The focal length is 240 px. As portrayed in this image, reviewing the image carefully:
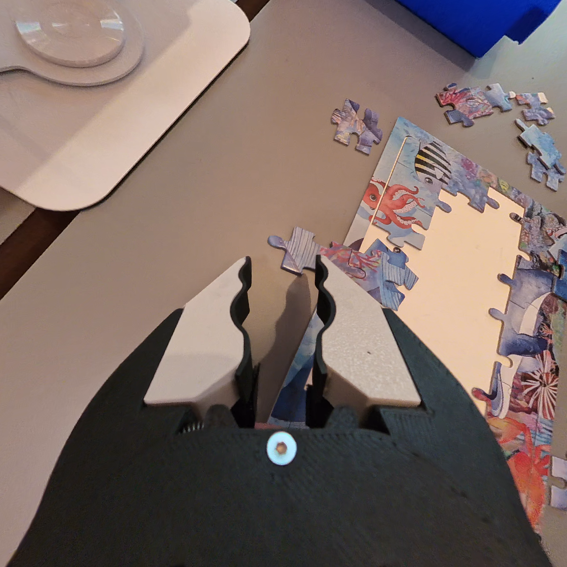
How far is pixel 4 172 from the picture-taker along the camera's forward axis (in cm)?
14.1

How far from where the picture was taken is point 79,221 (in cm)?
14.8

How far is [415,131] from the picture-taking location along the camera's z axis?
0.729 feet

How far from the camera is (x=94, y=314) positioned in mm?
140

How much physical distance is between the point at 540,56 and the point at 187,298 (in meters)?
0.493

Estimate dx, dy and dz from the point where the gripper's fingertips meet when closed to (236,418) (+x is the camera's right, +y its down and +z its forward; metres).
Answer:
(-0.029, 0.098, -0.007)

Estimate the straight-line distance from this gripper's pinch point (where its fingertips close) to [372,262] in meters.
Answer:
0.077

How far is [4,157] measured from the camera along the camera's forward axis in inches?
5.63

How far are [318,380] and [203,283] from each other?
0.105m

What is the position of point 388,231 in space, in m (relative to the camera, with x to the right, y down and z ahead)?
(0.086, -0.043, 0.195)

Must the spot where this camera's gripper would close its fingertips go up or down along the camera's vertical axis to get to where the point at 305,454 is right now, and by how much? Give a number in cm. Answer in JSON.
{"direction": "down", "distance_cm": 5.0}

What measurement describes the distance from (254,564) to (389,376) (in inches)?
1.95

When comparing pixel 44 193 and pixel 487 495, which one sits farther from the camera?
pixel 44 193

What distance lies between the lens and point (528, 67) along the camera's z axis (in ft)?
0.923

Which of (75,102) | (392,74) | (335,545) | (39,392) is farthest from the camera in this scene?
(392,74)

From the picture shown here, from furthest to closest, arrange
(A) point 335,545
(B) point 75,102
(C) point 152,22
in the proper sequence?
(C) point 152,22, (B) point 75,102, (A) point 335,545

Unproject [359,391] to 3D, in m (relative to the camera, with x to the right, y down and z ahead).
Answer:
(0.020, 0.029, 0.064)

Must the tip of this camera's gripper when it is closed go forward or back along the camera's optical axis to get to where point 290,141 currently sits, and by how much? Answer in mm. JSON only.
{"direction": "forward", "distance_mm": 41}

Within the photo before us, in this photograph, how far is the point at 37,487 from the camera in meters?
0.120

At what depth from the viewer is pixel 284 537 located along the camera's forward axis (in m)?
0.039

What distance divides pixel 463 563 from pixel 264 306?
0.443ft

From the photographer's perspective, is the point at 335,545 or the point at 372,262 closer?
the point at 335,545

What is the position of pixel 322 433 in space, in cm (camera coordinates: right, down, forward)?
(0.8, 3.3, 5.2)

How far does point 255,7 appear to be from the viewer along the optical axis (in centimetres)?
21.3

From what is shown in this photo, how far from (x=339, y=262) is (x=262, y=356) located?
88 mm

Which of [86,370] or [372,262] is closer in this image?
[86,370]
